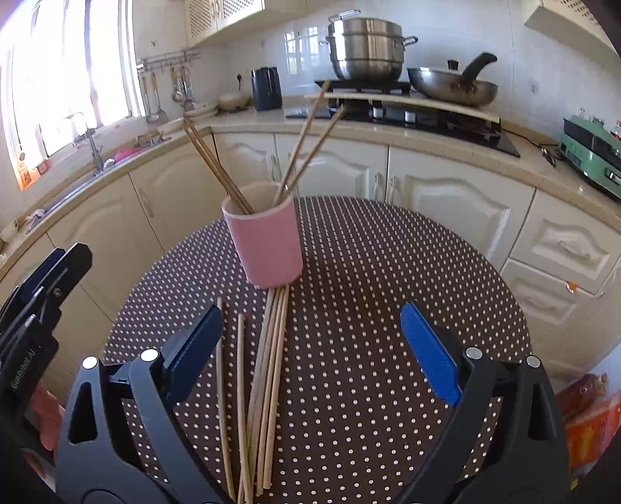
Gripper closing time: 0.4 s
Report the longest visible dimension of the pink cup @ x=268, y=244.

0.134m

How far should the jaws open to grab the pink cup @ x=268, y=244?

0.078m

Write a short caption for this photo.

Robot gripper in a kitchen

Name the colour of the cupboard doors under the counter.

The cupboard doors are white or cream.

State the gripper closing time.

0.4 s

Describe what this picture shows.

A gripper reaches over a dotted table where a pink cup holds some thin sticks and more sticks lie beside it, with a stove and pots on the counter behind.

